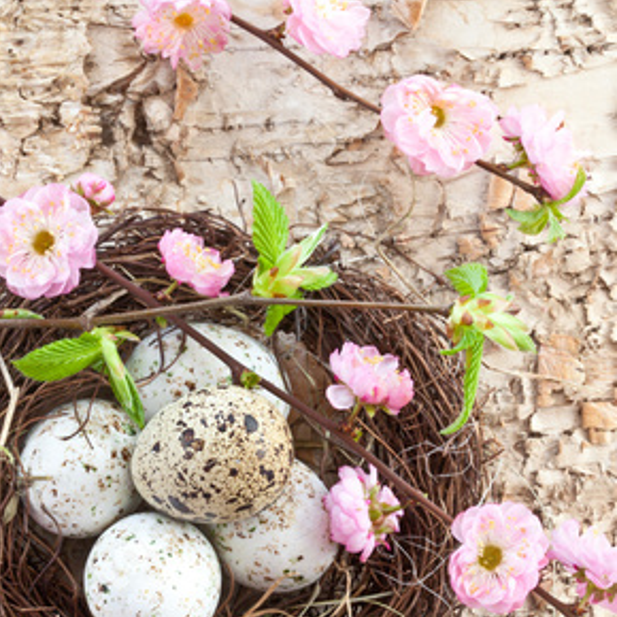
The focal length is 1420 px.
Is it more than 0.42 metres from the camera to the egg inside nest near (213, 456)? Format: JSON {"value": false}
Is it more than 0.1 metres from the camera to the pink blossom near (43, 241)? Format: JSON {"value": true}
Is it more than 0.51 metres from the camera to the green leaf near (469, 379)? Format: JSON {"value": false}
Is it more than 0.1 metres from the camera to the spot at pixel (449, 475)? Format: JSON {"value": true}
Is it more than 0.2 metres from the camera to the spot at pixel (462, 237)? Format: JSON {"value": true}
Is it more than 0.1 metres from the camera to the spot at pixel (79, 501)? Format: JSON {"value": true}
